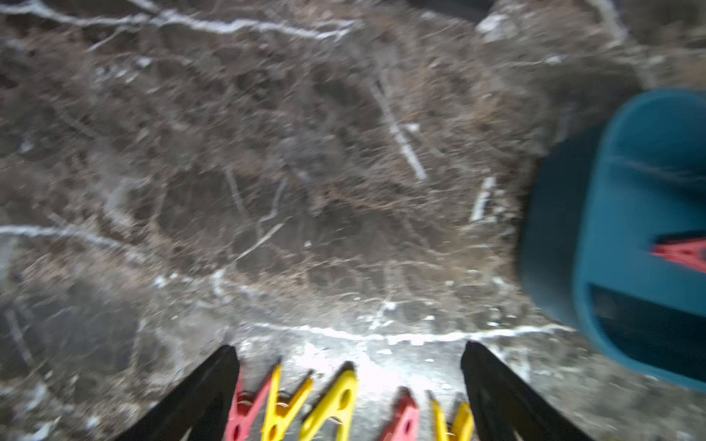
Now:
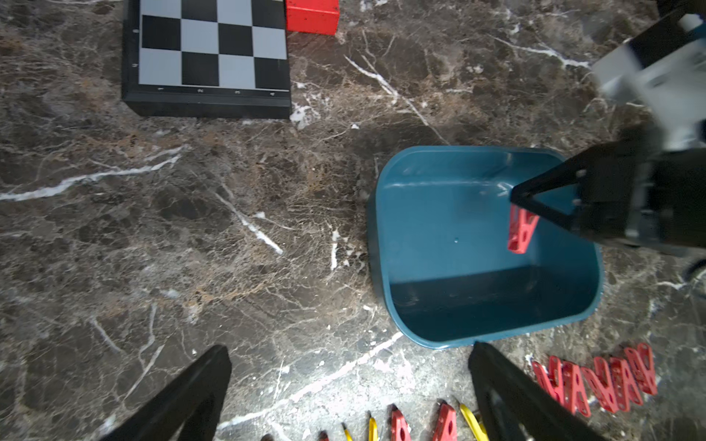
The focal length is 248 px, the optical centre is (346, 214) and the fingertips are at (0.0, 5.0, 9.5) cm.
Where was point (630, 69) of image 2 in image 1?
out of view
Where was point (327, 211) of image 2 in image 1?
[488, 151]
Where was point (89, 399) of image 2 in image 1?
[208, 245]
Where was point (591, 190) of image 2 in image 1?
out of view
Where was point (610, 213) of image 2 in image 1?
out of view
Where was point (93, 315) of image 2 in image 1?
[229, 166]
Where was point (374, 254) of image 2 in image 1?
[548, 225]
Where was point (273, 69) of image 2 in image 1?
out of view
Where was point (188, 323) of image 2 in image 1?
[310, 212]
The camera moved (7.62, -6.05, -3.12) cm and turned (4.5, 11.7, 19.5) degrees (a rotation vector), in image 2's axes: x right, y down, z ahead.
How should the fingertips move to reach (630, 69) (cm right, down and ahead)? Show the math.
Same point in image 1: out of view, so can't triangulate
Depth ≈ 17.4 cm
Right of the camera ≈ 20.0 cm
Down from the camera ≈ -9.6 cm
Offset = (right, down, depth) − fingertips = (20.0, -9.6, 17.4) − (0.0, 5.0, 9.5) = (20.0, -14.6, 7.9) cm
If I closed now, would that point be between the fingertips? no
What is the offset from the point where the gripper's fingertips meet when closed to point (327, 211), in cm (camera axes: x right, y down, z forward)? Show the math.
Same point in image 1: (488, 151)
Lens distortion: small
With the camera's turn undone = (488, 151) rotated by (-4.5, -11.7, -19.5) degrees = (403, 144)
Disparity in x = 403 − 327 = 76 px
Pixels from centre = 403 − 346 = 57 px
Depth = (focal length × move right − pixels from centre × move ahead) ÷ disparity = (248 × 7.62 − 57 × (-3.12)) ÷ 76 = (1889.76 − (-177.84)) ÷ 76 = 2067.6 ÷ 76 = 27.2 cm
Right of the camera = (x − centre x) × depth ÷ focal length = (327 − 346) × 27.2 ÷ 248 = -2.1 cm
Down from the camera = (y − centre y) × depth ÷ focal length = (211 − 214) × 27.2 ÷ 248 = -0.3 cm
Offset = (right, down, depth) − fingertips = (-2.1, -0.3, 27.2) − (0.0, 5.0, 9.5) = (-2.1, -5.3, 17.7) cm
If I closed now, would that point be between the fingertips? no
